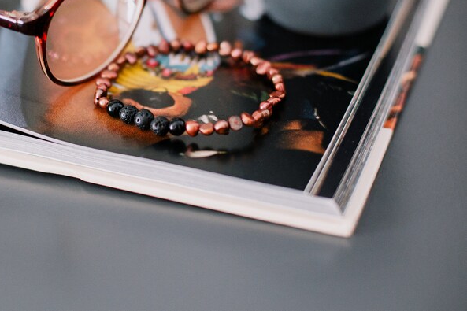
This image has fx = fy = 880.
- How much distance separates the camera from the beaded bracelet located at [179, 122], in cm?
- 28.3 centimeters
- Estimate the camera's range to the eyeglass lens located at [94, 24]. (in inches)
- 13.0 inches
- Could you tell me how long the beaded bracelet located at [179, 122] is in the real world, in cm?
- 6.2 centimeters
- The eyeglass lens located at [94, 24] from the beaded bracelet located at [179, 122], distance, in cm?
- 6.7 centimeters
